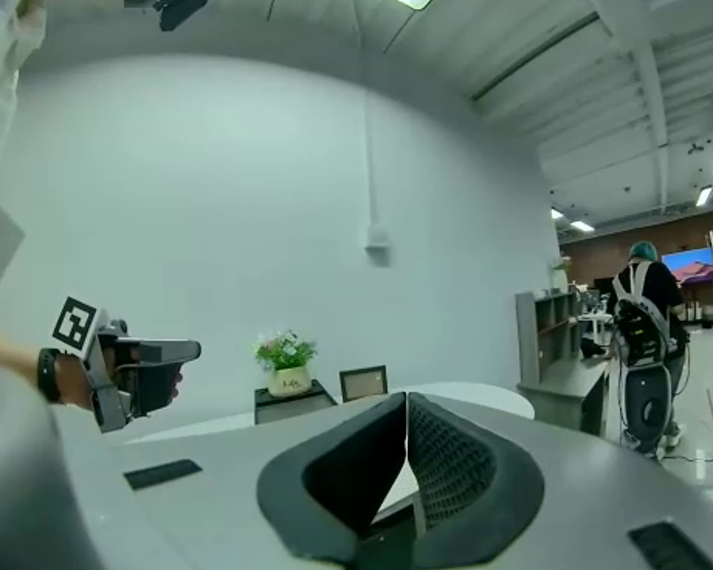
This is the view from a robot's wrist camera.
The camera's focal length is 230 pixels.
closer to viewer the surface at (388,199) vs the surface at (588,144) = the surface at (388,199)
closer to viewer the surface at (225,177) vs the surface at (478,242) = the surface at (225,177)
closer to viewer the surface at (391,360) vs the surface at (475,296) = the surface at (391,360)
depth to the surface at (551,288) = 138 cm
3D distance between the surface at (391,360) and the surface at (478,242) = 82 cm
